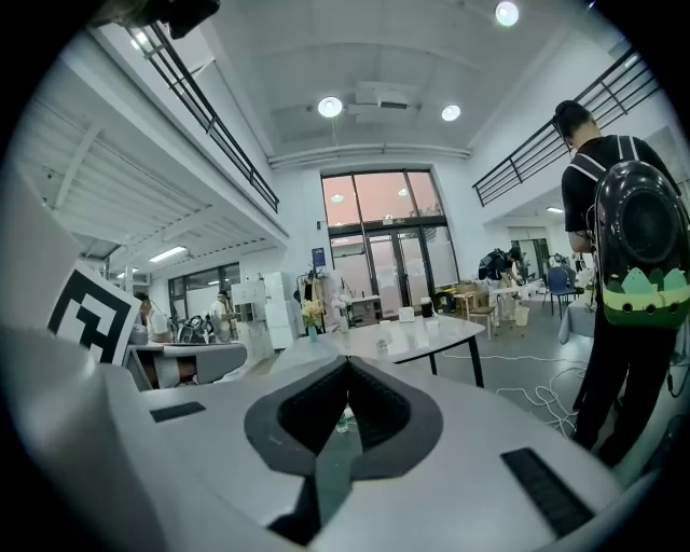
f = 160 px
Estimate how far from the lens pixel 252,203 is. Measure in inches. It's about 88.4 in away.
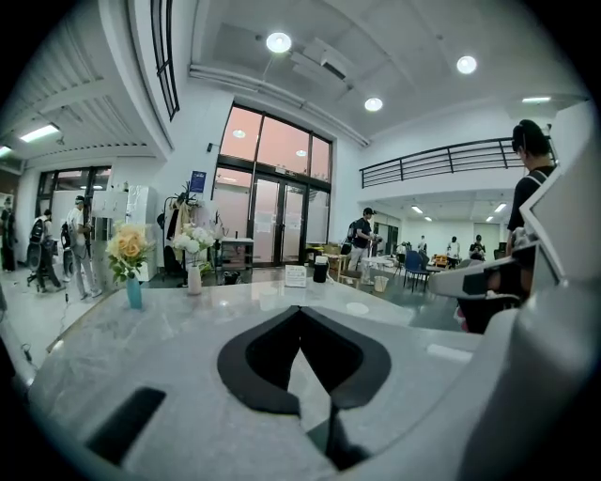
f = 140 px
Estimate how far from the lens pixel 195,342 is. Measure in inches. It's about 10.5 in away.
